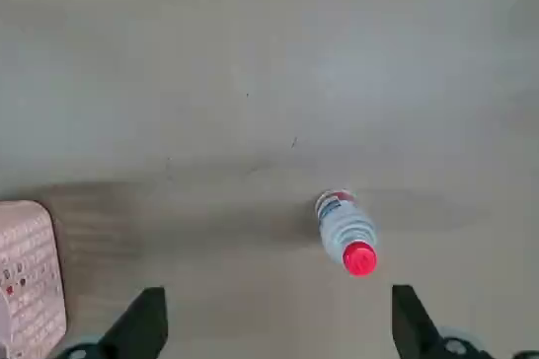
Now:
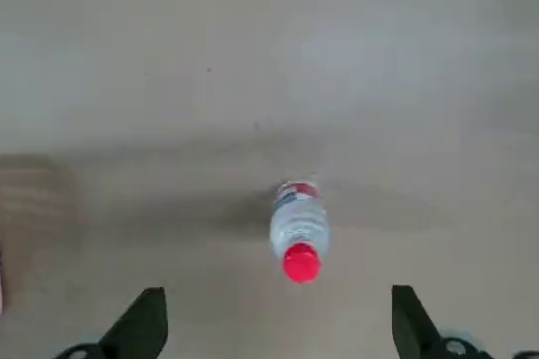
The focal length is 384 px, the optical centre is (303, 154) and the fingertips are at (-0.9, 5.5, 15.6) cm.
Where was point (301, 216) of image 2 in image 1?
[350, 218]
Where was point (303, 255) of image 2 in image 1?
[360, 252]
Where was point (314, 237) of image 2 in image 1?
[366, 235]
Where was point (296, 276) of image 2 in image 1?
[356, 271]
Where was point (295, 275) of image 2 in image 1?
[355, 270]
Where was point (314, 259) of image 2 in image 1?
[371, 255]
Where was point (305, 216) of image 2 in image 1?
[354, 218]
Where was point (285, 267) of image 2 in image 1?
[345, 264]
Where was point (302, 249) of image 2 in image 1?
[359, 246]
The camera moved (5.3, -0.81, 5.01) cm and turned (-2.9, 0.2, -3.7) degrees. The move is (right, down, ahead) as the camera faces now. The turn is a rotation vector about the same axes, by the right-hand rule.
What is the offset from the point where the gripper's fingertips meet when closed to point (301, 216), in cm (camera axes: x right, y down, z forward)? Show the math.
In image 1: (350, 218)
Lens distortion: small
With the camera's turn undone = (350, 218) rotated by (2.9, -0.2, 3.7) degrees = (345, 201)
Parallax in x = 345 - 301 = 44 px
Pixels from centre = 345 - 303 = 42 px
Depth = (focal length · move right - pixels from centre · move ahead) / parallax = (384 · 5.3 - 42 · 5.01) / 44 = (2035.2 - 210.42) / 44 = 1824.78 / 44 = 41.5 cm
Right of the camera = (x - centre x) · depth / focal length = (301 - 303) · 41.5 / 384 = -0.2 cm
Down from the camera = (y - centre y) · depth / focal length = (216 - 154) · 41.5 / 384 = 6.7 cm
Offset = (right, down, depth) - fingertips = (-0.2, 6.7, 41.5) - (-0.9, 5.5, 15.6) = (0.7, 1.2, 25.9) cm
Between the fingers? no
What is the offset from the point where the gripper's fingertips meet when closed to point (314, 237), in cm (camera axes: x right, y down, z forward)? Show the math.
In image 1: (366, 235)
Lens distortion: small
With the camera's turn undone = (366, 235) rotated by (2.9, -0.2, 3.7) degrees = (359, 219)
Parallax in x = 359 - 314 = 45 px
Pixels from centre = 359 - 303 = 56 px
Depth = (focal length · move right - pixels from centre · move ahead) / parallax = (384 · 5.3 - 56 · 5.01) / 45 = (2035.2 - 280.56) / 45 = 1754.64 / 45 = 39.0 cm
Right of the camera = (x - centre x) · depth / focal length = (314 - 303) · 39.0 / 384 = 1.1 cm
Down from the camera = (y - centre y) · depth / focal length = (237 - 154) · 39.0 / 384 = 8.4 cm
Offset = (right, down, depth) - fingertips = (1.1, 8.4, 39.0) - (-0.9, 5.5, 15.6) = (2.0, 2.9, 23.4) cm
Between the fingers? no
